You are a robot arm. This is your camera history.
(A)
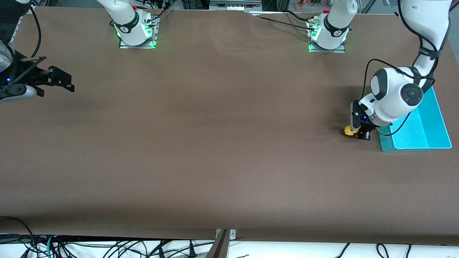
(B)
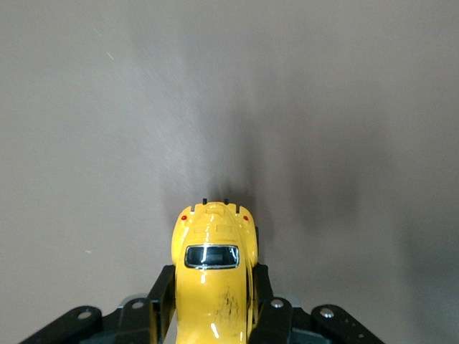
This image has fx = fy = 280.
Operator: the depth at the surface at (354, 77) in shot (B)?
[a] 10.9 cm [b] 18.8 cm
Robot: b
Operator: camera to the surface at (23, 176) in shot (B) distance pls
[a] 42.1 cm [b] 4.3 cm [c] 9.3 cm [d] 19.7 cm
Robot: d
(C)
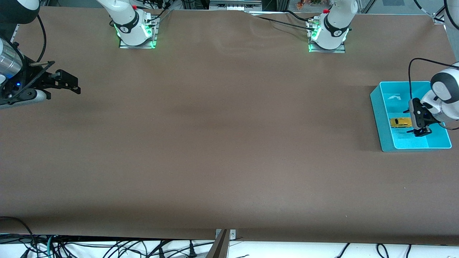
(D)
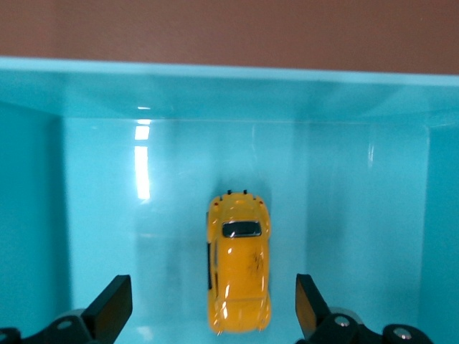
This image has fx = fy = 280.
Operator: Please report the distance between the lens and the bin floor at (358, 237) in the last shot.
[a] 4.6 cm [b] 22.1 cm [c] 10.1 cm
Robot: b
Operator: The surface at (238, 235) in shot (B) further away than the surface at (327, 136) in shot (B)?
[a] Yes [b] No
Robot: b
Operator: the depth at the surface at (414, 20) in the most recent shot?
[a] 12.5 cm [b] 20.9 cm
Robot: b
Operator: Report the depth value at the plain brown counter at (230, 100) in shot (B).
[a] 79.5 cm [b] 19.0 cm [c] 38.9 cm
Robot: b
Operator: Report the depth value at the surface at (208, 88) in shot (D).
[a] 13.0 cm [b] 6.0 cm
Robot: a
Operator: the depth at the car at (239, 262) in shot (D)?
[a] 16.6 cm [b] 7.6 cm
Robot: a
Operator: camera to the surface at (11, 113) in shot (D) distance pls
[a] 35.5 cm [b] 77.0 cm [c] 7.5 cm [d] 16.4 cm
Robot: d
